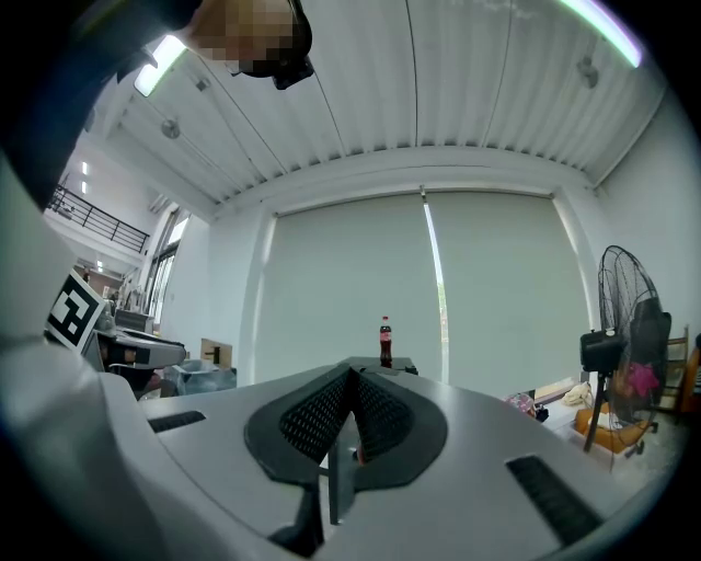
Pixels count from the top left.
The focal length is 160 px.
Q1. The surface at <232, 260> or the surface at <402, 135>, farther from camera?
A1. the surface at <232, 260>

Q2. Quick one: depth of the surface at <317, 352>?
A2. 131 centimeters

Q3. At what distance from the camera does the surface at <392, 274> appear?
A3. 134 centimeters

